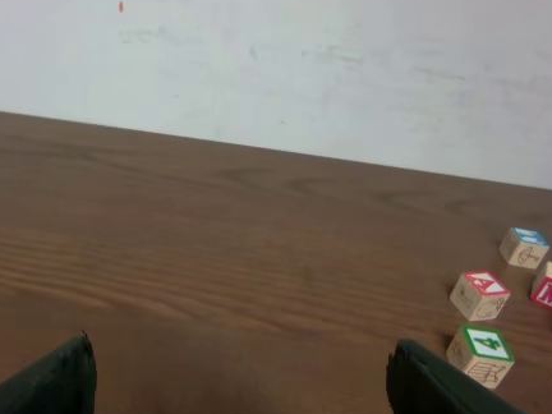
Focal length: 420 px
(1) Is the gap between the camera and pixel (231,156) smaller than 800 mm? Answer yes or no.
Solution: Yes
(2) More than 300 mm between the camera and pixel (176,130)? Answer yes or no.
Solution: Yes
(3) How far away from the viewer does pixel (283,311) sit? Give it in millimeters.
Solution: Its depth is about 341 mm.
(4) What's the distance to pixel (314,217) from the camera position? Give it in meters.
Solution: Depth: 0.473 m.
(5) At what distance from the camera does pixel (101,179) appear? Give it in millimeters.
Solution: Estimated at 472 mm.
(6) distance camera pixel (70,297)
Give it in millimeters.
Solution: Around 315 mm.
